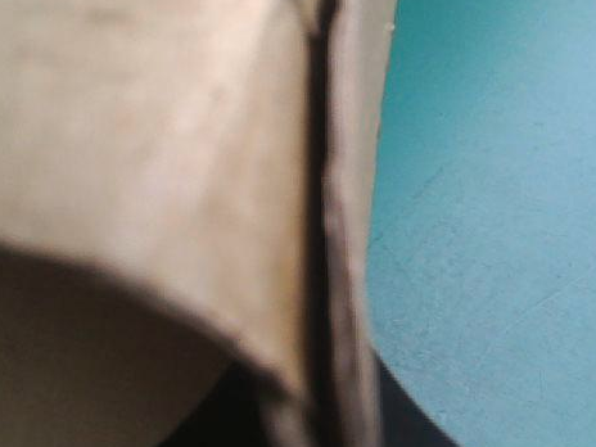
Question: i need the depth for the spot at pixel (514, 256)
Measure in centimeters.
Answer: 32.2 cm

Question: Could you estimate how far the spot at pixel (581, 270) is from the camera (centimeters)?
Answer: 31.9 cm

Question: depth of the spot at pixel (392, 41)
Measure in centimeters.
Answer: 39.0 cm

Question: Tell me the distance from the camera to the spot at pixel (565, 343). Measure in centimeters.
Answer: 30.1 cm

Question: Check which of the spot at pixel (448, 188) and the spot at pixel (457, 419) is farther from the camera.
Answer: The spot at pixel (448, 188)

